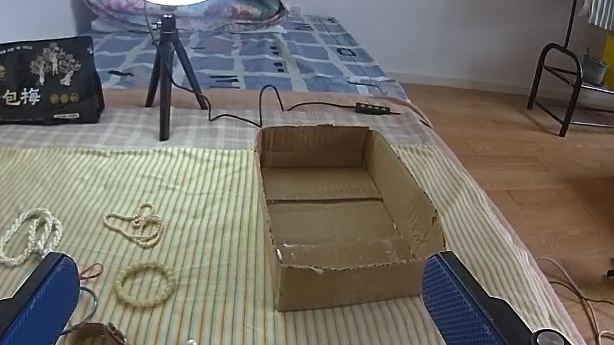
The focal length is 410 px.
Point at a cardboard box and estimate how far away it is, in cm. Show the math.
Location: (352, 227)
Opposite edges: (266, 221), (431, 202)
Size in pixels = √((431 − 266)² + (221 − 202)²) = 166 px
Physical size ≈ 18.5 cm
Depth = focal length × physical size / size in pixels = 410 × 18.5 / 166 = 45.7 cm
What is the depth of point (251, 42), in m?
1.264
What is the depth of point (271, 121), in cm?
71.2
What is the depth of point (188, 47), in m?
1.178
